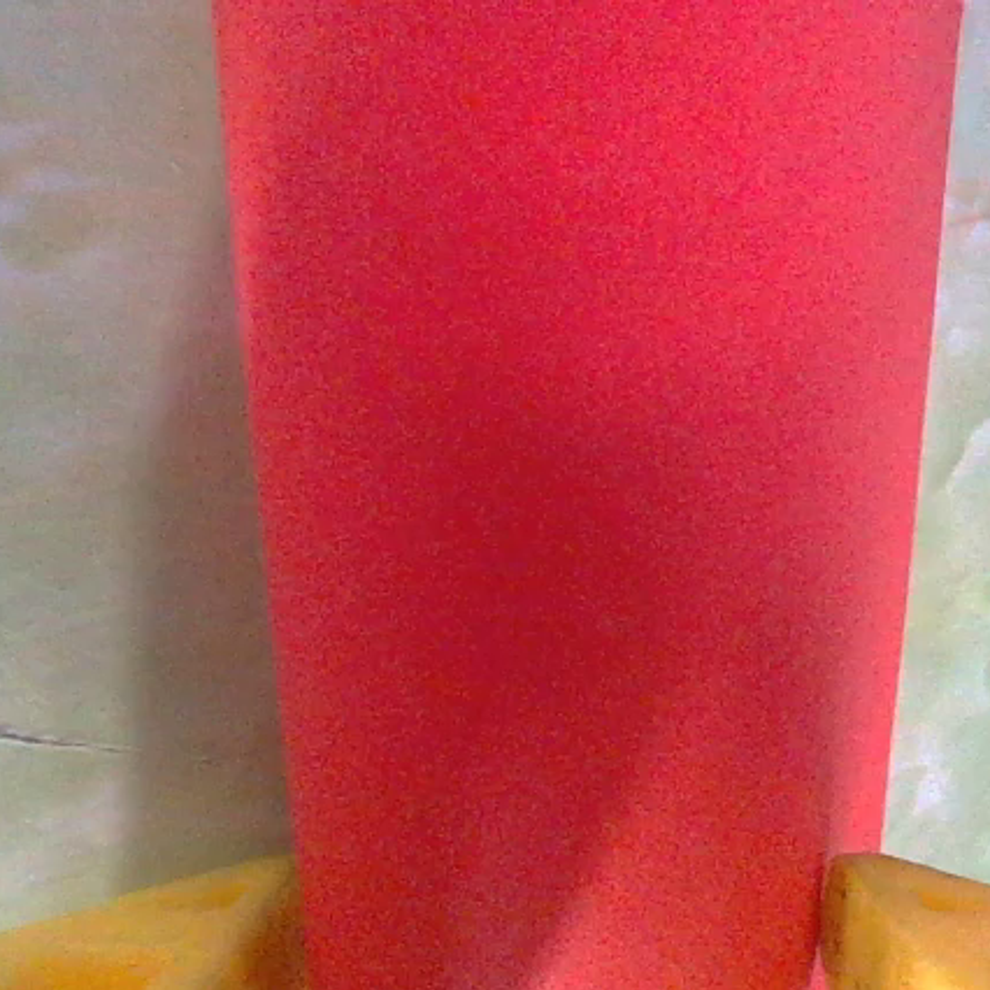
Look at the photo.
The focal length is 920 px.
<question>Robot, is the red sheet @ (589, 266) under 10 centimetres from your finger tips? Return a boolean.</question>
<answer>true</answer>
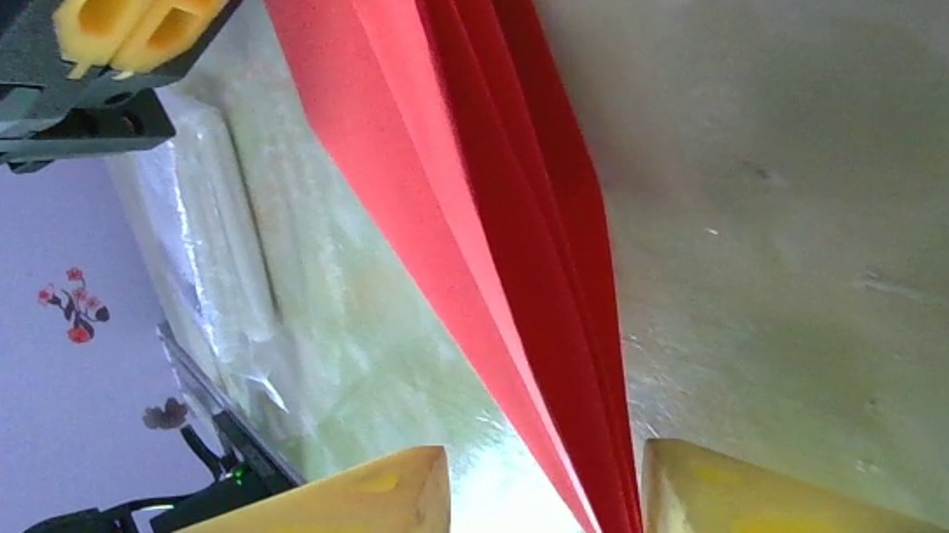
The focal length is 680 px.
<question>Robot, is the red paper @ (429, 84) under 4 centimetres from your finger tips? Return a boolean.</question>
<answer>false</answer>
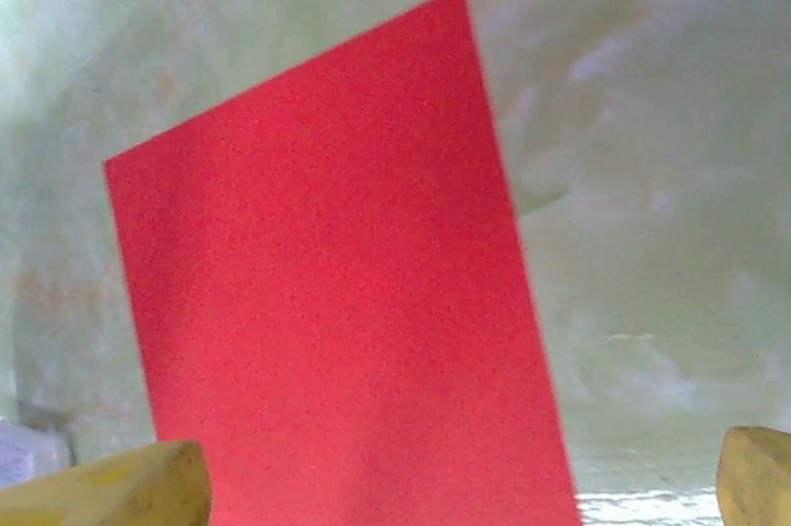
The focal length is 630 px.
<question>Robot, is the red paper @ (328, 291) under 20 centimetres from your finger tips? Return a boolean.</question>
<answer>true</answer>
